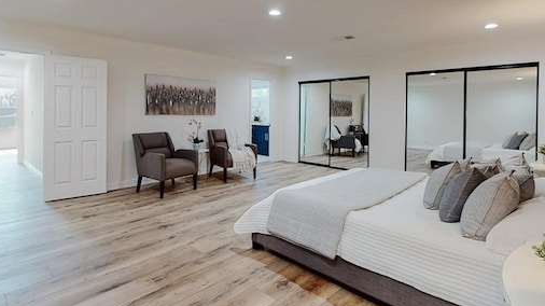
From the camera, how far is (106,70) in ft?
16.3

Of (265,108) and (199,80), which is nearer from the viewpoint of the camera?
(199,80)

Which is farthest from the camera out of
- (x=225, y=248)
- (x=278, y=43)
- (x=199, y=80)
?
(x=199, y=80)

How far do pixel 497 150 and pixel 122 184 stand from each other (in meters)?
6.09

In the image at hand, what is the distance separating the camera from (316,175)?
21.5 feet

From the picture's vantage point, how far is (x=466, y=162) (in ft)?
8.62

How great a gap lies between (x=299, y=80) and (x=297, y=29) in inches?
134

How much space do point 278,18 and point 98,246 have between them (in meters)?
3.11

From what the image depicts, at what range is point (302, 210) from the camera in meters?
2.53

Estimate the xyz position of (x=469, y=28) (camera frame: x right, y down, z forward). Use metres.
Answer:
(2.64, -1.67, 4.21)

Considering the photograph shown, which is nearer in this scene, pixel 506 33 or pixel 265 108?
pixel 506 33

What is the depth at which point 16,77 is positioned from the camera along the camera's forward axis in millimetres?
8148

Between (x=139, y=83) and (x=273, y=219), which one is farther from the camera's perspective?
(x=139, y=83)

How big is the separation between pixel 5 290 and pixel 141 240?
3.44ft

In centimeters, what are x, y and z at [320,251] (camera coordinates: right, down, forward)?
(34, 69, 232)

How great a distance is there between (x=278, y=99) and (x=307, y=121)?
0.94 meters

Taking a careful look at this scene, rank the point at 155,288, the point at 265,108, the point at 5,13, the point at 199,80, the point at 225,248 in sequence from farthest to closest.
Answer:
the point at 265,108
the point at 199,80
the point at 5,13
the point at 225,248
the point at 155,288

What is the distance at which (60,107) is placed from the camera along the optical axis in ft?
15.2

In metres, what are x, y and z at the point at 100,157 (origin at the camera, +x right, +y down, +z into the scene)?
(-2.57, 0.07, 5.03)

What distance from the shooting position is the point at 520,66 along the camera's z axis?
15.6 feet

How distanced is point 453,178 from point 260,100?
7562mm

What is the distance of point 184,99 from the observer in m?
6.19

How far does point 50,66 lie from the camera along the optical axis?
4516 mm
